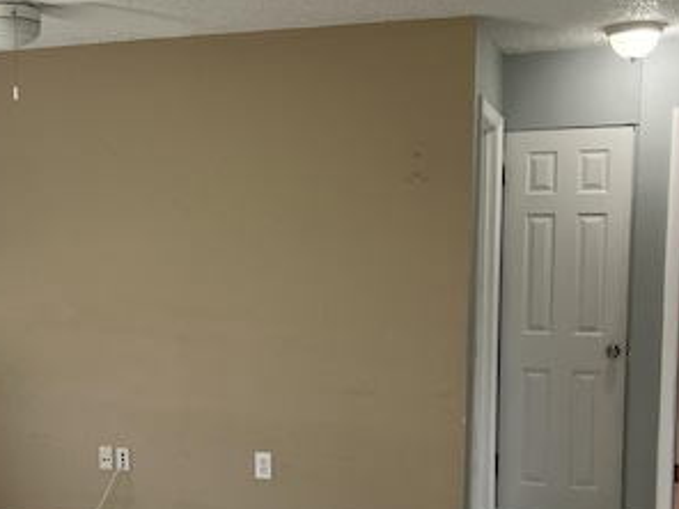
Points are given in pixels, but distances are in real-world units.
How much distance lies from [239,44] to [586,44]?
1.65 m

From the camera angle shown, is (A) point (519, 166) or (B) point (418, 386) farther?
(A) point (519, 166)

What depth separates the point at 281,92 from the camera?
15.2 ft

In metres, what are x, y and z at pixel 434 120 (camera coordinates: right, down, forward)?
(0.39, -0.55, 4.47)

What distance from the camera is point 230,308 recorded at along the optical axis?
4.71 meters

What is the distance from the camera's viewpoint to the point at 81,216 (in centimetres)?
491

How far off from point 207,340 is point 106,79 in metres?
1.32

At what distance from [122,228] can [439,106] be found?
1562 mm

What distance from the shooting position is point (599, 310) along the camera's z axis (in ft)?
17.1

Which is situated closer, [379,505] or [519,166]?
[379,505]

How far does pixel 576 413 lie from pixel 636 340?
0.46 m

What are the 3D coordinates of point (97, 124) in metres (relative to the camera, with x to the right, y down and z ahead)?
(-1.15, -0.61, 4.87)

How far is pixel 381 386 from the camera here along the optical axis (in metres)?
4.52

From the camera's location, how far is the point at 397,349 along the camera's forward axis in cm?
450

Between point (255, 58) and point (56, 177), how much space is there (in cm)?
114

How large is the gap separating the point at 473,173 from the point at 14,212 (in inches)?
87.5

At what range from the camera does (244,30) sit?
465 cm

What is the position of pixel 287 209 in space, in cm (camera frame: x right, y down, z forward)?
(-23, -20, 463)

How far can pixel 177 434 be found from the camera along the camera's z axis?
4.78 meters

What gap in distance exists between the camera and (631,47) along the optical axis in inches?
185
